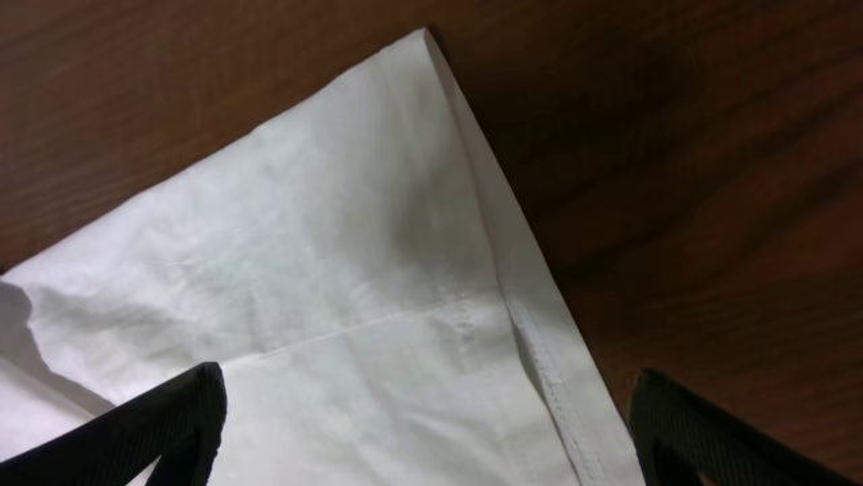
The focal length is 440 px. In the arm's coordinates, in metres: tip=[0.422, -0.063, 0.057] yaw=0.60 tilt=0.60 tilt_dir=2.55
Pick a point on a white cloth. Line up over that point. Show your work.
White cloth: pixel (325, 263)
Going straight down, the gripper lands at: (475, 357)
Error right in the picture ≈ -0.063 m
Error up in the picture ≈ 0.036 m
Picture right, in the arm's axes = (cos(yaw), sin(yaw)) = (cos(0.60), sin(0.60)) = (0.825, 0.565)
Picture up, in the arm's axes = (-sin(yaw), cos(yaw)) = (-0.565, 0.825)
Move = error right * picture right + error up * picture up = -0.063 * (0.825, 0.565) + 0.036 * (-0.565, 0.825) = (-0.072, -0.006) m
Target = tip + move = (0.422, -0.063) + (-0.072, -0.006) = (0.350, -0.069) m
Length of the move = sqrt((-0.072)^2 + (-0.006)^2) = 0.072 m
Lined up to begin with (within 0.02 m)? 0.072 >= 0.02, so no
